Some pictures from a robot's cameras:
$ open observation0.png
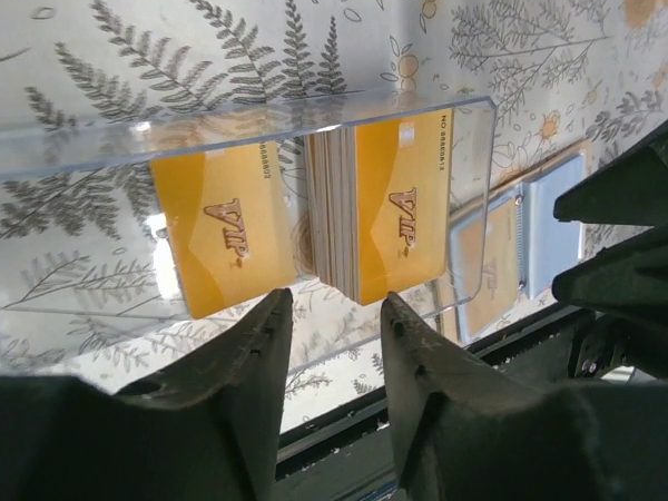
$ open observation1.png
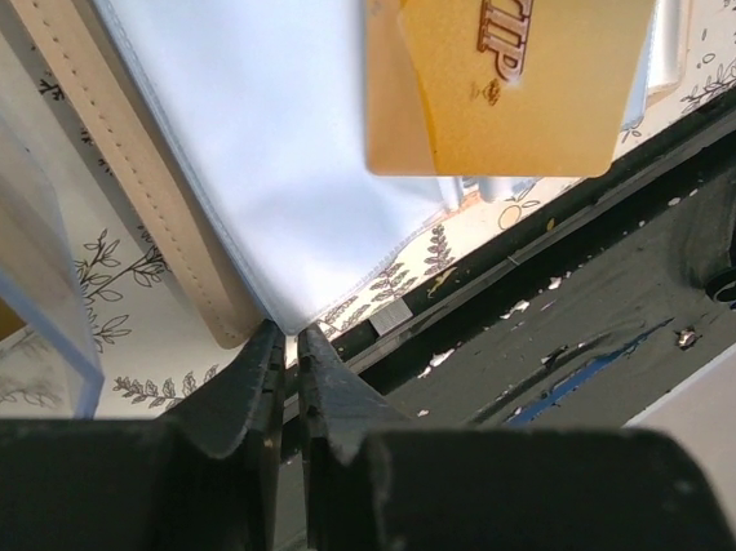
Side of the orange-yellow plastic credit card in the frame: right.
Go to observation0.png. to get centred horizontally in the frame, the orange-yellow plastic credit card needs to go right.
